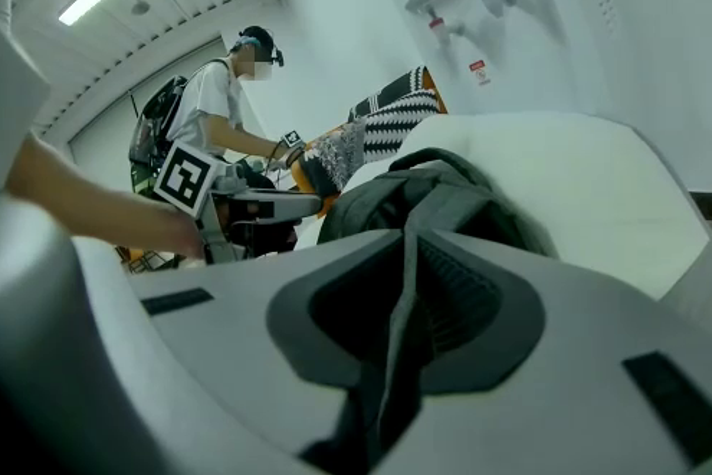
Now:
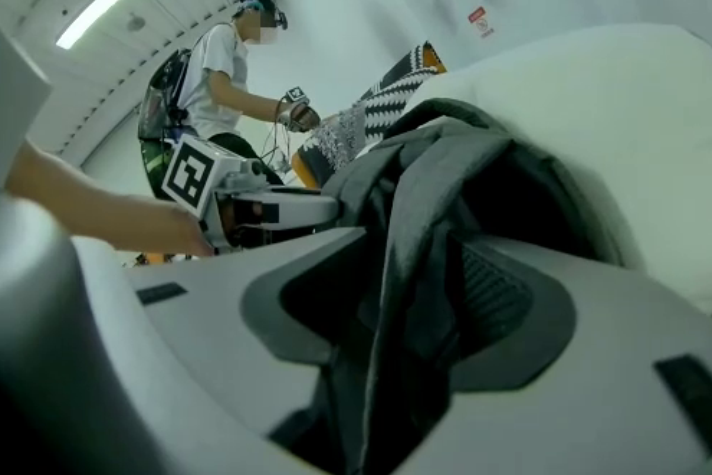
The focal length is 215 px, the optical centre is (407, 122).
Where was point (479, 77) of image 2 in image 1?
[473, 131]
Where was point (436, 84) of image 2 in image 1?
[436, 126]
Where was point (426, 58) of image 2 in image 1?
[425, 81]
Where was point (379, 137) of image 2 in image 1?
[379, 159]
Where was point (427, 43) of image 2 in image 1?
[426, 68]
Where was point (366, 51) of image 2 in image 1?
[367, 62]
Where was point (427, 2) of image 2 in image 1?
[435, 46]
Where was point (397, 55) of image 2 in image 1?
[397, 72]
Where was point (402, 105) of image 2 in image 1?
[400, 127]
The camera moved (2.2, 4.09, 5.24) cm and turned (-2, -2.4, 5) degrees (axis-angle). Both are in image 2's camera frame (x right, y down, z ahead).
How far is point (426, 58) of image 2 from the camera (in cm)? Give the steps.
Same point in image 1: (425, 81)
Lens distortion: small
Without the rotation = (425, 81) rotated by (2, 2.4, -5) degrees = (430, 71)
Disparity in y = 71 - 58 = 13 px
Pixels from centre = 71 - 122 = -51 px
Depth = (focal length · move down - pixels from centre · move ahead) / disparity = (215 · 4.09 - (-51) · 5.24) / 13 = (879.35 - (-267.24)) / 13 = 1146.59 / 13 = 88.2 cm
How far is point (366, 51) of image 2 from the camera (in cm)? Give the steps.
Same point in image 1: (367, 62)
Lens distortion: small
Without the rotation = (367, 62) rotated by (2, 2.4, -5) degrees = (370, 58)
Disparity in y = 58 - 51 = 7 px, too small to triangulate
Depth by eye ≈ 144.1 cm
